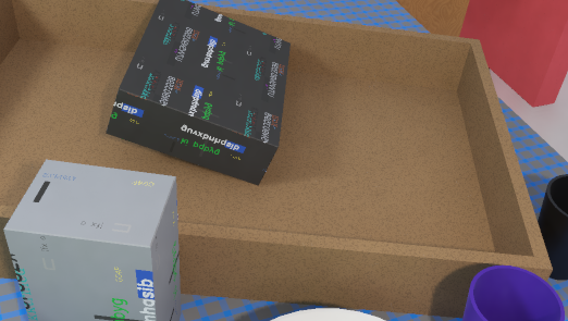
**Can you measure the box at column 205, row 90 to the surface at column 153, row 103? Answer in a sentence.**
The real-world distance between the box at column 205, row 90 and the surface at column 153, row 103 is approximately 63mm.

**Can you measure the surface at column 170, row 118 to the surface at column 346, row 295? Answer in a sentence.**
The real-world distance between the surface at column 170, row 118 and the surface at column 346, row 295 is approximately 242mm.

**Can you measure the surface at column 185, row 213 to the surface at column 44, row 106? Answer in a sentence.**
The real-world distance between the surface at column 185, row 213 and the surface at column 44, row 106 is approximately 239mm.

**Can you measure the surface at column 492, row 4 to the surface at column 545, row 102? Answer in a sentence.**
The real-world distance between the surface at column 492, row 4 and the surface at column 545, row 102 is approximately 384mm.

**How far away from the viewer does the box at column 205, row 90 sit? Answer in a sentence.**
The camera depth at the box at column 205, row 90 is 691mm.

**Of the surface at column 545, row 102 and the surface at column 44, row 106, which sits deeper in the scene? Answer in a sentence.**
Comparing the surface at column 44, row 106 and the surface at column 545, row 102, the more distant object is the surface at column 545, row 102.

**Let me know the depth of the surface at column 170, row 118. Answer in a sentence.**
The camera is separated from the surface at column 170, row 118 by 656mm.

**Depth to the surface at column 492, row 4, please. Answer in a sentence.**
The surface at column 492, row 4 lies at roughly 2239mm from the camera.

